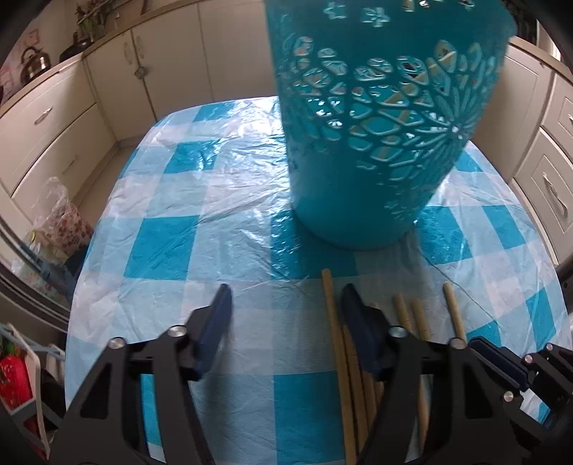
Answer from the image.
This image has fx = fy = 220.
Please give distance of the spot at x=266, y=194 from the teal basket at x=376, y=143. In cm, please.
11.1 centimeters
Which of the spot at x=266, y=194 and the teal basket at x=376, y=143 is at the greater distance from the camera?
The spot at x=266, y=194
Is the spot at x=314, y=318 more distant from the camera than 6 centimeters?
Yes
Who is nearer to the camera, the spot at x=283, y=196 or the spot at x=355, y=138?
The spot at x=355, y=138
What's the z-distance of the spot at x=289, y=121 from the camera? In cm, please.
9.8 centimeters
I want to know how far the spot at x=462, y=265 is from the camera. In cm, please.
13.0 centimeters
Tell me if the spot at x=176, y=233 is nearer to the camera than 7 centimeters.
No
